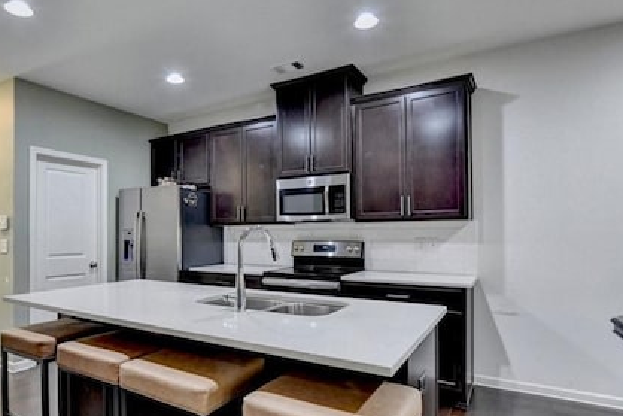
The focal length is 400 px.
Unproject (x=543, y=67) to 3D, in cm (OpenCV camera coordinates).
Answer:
(177, -106, 339)

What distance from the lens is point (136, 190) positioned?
4.43 metres

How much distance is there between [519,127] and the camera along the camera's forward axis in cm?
343

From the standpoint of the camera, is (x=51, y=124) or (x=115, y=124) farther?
(x=115, y=124)

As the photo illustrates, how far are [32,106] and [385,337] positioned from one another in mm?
4088

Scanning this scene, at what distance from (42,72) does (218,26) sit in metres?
1.88

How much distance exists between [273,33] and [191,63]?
2.99 feet

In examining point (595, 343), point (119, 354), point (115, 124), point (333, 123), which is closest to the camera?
point (119, 354)

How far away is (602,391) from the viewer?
3004 millimetres

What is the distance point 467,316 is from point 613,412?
1.18m

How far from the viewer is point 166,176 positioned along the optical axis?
4.98m

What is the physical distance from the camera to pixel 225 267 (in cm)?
445

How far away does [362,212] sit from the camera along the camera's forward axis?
362 cm

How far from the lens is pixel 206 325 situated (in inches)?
60.7

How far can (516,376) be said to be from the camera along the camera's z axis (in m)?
3.25

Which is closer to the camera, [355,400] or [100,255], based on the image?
[355,400]

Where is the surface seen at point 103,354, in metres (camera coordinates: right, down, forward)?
(-0.91, 0.64, 1.65)

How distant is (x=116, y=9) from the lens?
272 cm

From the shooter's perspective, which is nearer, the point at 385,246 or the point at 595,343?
the point at 595,343

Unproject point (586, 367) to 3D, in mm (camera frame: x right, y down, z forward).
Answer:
(2014, 1189, 3062)

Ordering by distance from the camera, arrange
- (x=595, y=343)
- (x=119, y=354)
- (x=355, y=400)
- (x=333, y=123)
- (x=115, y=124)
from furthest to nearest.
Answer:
(x=115, y=124) > (x=333, y=123) > (x=595, y=343) > (x=119, y=354) > (x=355, y=400)

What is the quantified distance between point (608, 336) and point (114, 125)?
514 centimetres

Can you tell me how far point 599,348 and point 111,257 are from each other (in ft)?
15.5
